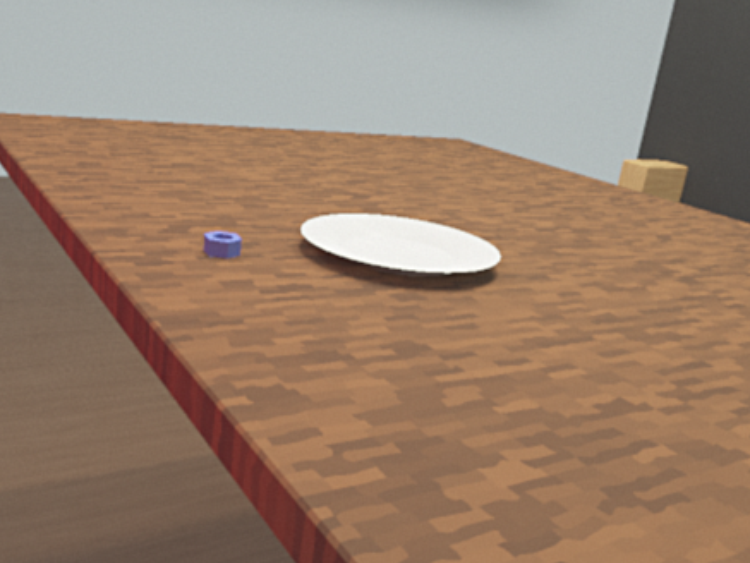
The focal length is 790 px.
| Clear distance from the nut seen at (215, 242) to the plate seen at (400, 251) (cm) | 5.5 |
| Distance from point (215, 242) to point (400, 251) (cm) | 16.6 |
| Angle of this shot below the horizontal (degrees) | 17 |
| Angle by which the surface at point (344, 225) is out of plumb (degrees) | 74 |
